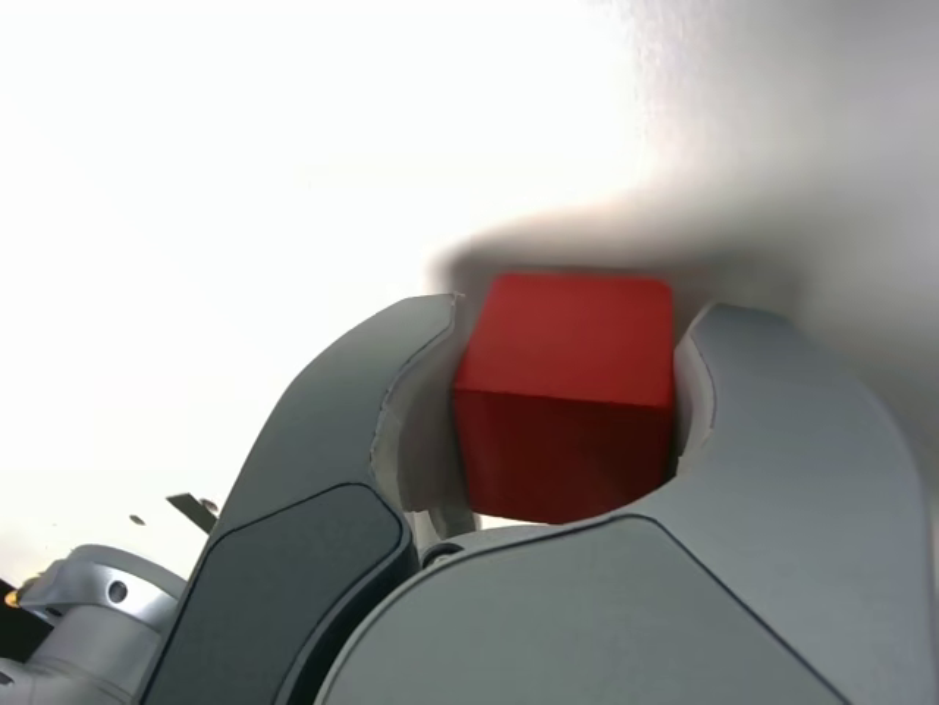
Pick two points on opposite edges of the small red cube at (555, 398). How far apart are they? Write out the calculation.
Actual size ≈ 3.9 cm
Edges: (452, 398), (674, 398)
Apparent size = 674 - 452 = 222 px
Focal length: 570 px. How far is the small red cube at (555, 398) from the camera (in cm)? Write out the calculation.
Distance = focal length · actual size / apparent size = 570 · 3.9 / 222 = 10.0 cm
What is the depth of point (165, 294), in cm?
18.2
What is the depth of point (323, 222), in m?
0.149
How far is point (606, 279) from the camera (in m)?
0.128
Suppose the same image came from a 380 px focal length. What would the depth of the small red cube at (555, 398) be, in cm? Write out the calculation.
Distance = focal length · actual size / apparent size = 380 · 3.9 / 222 = 6.7 cm
